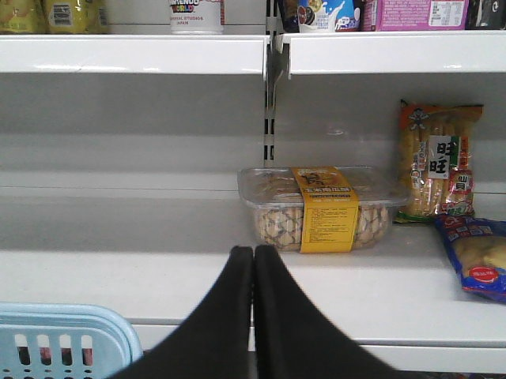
Question: how far left-right is the yellow label at x=330, y=200 relative to the hand
[A] left 11cm
[B] right 11cm
Answer: B

Question: What horizontal-and-vertical displacement aligns the gripper with the light blue slotted plastic basket?
[A] left 16cm and down 16cm
[B] left 16cm and up 16cm
[C] right 16cm and up 16cm
[D] right 16cm and down 16cm
Answer: A

Question: If the hand keeps moving straight where it points, how far until the fingertips are level with the yellow label at x=330, y=200?
[A] 11cm
[B] 37cm
[C] 16cm
[D] 24cm
Answer: B

Question: Along the line the hand is pointing, how far ahead of the fingertips does the light blue slotted plastic basket lie?
[A] 15cm
[B] 8cm
Answer: A

